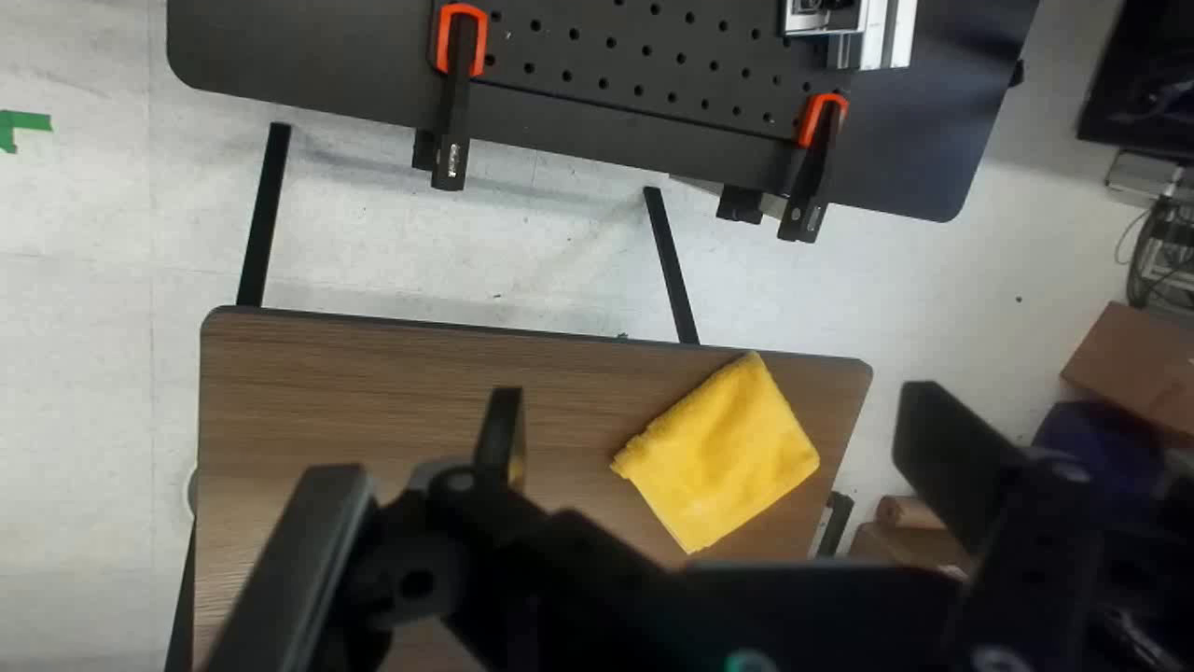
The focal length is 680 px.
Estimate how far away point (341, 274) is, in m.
1.199
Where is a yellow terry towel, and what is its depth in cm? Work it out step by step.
Location: (723, 454)
Edge pixels: (652, 509), (788, 404)
Size in the image = sqrt((788 - 652)**2 + (509 - 404)**2) = 172 px
True size ~ 17.2 cm
Depth = focal length * true size / size in the image = 680 * 17.2 / 172 = 68.0 cm
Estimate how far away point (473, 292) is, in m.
1.285
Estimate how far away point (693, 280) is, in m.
1.410
